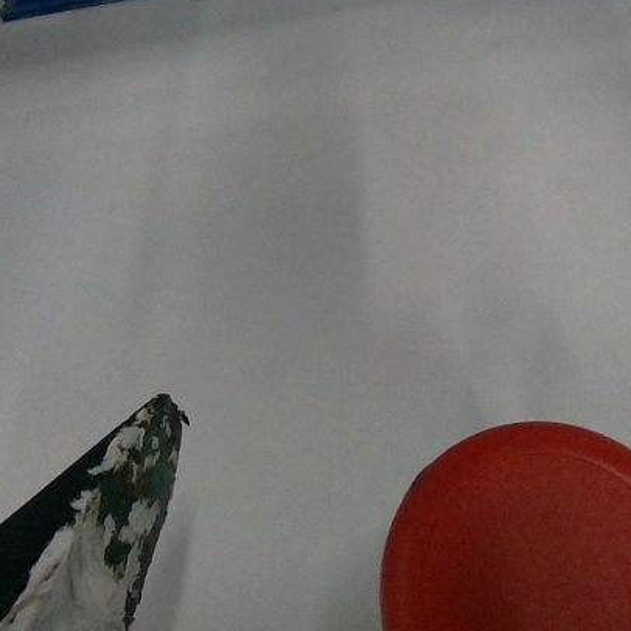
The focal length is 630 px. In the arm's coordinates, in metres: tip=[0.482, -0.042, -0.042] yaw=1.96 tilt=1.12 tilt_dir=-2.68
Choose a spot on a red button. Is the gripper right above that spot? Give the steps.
Red button: at (557, 530)
Where the gripper would land: (459, 486)
Gap right in the picture ≈ 0.013 m
Gap up in the picture ≈ -0.024 m
Picture right, in the arm's axes = (cos(yaw), sin(yaw)) = (cos(1.96), sin(1.96)) = (-0.379, 0.925)
Picture up, in the arm's axes = (-sin(yaw), cos(yaw)) = (-0.925, -0.379)
Move = gap right × picture right + gap up × picture up = 0.013 × (-0.379, 0.925) + (-0.024) × (-0.925, -0.379) = (0.017, 0.021) m
Goal = tip + move = (0.482, -0.042) + (0.017, 0.021) = (0.499, -0.021) m
Distance to move = √(0.017² + 0.021²) = 0.027 m
Lined up (within 0.02 m)? 0.027 ≥ 0.02, so no
